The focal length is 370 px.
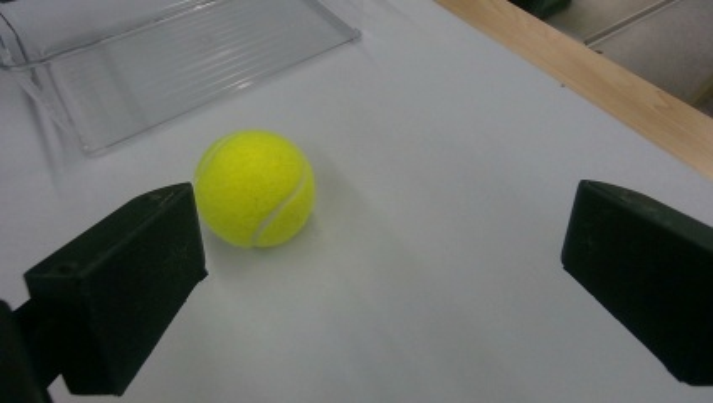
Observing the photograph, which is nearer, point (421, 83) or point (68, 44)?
point (421, 83)

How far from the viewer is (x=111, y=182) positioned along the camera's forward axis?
25.5 centimetres

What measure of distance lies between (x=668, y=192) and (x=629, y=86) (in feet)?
0.471

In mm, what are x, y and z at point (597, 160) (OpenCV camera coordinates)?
(179, -30, 269)

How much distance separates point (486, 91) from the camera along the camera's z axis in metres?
0.310

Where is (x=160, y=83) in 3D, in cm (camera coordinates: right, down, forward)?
(-16.8, -10.2, 31.3)

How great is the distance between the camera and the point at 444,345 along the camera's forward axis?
19.7 cm

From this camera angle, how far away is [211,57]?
0.333 metres

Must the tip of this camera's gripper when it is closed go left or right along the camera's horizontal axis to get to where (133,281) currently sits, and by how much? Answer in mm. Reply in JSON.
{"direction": "left", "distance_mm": 48}

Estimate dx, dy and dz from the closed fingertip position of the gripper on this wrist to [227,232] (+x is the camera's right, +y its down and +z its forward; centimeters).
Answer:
(-7.7, 1.0, 8.1)

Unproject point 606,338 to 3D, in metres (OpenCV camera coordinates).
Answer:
(0.137, 0.075, 0.198)

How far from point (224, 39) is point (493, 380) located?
14.00 inches

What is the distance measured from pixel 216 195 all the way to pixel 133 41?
0.263 m

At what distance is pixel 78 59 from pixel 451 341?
15.38 inches

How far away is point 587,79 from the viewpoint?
348 mm

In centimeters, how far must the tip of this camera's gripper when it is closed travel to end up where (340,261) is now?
11.7

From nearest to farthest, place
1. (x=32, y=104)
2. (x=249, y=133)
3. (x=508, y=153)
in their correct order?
(x=249, y=133)
(x=508, y=153)
(x=32, y=104)

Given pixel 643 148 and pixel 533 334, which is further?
pixel 643 148

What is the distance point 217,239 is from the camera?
232 mm

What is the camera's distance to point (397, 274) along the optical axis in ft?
0.719

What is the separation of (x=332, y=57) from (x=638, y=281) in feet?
1.019

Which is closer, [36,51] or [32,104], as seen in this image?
[32,104]

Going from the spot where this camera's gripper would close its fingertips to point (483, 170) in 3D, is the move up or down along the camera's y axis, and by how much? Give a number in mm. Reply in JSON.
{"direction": "up", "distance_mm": 29}

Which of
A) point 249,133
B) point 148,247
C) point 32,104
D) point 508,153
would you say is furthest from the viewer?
point 32,104

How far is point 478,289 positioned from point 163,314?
18.2cm

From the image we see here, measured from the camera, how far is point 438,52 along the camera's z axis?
33.8cm

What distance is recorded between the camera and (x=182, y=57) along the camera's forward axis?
0.333 metres
